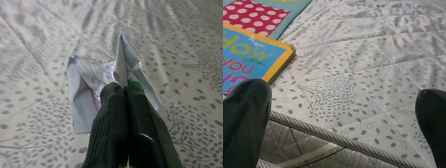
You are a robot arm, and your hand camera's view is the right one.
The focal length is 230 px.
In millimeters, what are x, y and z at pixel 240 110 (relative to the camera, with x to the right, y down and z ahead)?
(-29, 8, 70)

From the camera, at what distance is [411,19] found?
636 millimetres

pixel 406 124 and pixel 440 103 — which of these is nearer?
pixel 440 103

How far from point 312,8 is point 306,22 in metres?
0.080

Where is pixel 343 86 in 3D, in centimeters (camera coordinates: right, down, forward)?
(1.5, 0.5, 36.9)

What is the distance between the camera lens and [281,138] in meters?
0.296

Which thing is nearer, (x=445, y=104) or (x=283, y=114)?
(x=445, y=104)

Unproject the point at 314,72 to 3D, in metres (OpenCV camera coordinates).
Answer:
(-0.034, -0.020, 0.384)

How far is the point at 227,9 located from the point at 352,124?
0.374 m

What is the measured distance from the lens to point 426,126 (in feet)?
0.309

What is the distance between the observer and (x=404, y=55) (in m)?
0.479

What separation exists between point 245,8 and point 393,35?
0.340m

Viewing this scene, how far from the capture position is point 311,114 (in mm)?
314

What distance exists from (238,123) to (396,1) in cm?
74.5

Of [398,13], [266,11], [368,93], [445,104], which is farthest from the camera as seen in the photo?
[398,13]

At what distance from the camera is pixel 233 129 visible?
0.206ft

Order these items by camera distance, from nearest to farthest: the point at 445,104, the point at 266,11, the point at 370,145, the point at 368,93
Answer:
the point at 445,104 → the point at 370,145 → the point at 368,93 → the point at 266,11

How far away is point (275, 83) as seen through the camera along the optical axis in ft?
1.138

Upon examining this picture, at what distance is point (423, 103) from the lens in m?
0.097

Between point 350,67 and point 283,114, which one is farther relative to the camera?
point 350,67

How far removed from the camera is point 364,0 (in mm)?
674

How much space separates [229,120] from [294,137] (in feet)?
0.779

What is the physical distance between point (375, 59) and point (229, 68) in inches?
10.29
